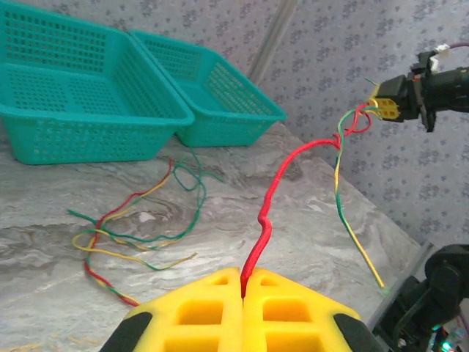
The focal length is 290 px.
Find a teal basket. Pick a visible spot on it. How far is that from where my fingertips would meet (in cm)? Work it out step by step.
Where the fingertips would meet: at (242, 284), depth ~ 9.3 cm
Teal basket: at (245, 116), depth ~ 54.9 cm
Ahead = object depth - fingertip depth = 54.9 - 9.3 = 45.6 cm
Right of the fingertips ~ 1.2 cm
Down from the fingertips ~ -14.8 cm
Total distance = sqrt(ahead**2 + right**2 + down**2) = sqrt(45.6**2 + 1.2**2 + (-14.8)**2) = 48.0 cm
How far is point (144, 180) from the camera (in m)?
0.46
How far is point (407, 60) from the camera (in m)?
0.70
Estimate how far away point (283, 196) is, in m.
0.60
